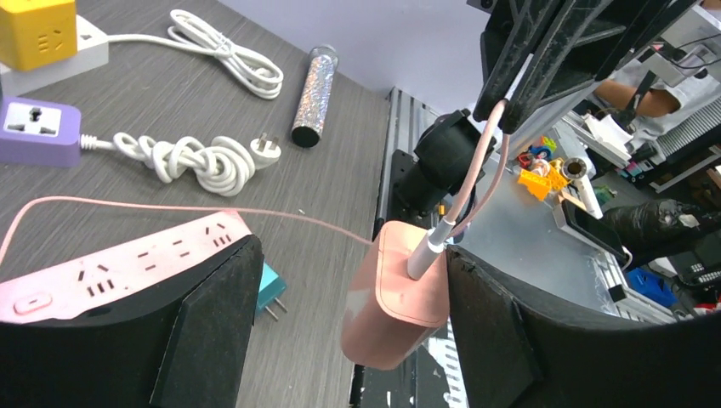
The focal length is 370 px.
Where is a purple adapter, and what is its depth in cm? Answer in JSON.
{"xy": [38, 123], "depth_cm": 30.9}
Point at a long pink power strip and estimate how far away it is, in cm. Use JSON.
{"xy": [78, 285], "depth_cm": 25.8}
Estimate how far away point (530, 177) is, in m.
0.776
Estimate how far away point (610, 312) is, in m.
0.659
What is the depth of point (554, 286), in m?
0.619
